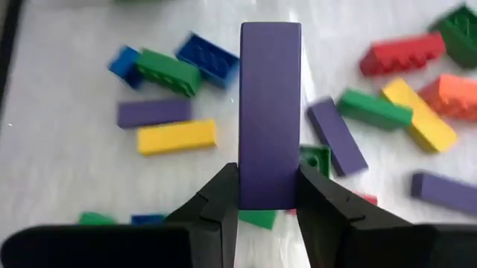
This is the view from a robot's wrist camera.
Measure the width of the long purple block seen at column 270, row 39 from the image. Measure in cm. 2.4
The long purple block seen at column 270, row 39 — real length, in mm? 74
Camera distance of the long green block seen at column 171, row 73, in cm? 23.6
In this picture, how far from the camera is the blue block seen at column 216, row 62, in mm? 251
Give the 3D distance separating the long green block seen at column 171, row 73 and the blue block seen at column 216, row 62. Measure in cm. 4.7
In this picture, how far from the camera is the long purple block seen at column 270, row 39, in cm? 9.5
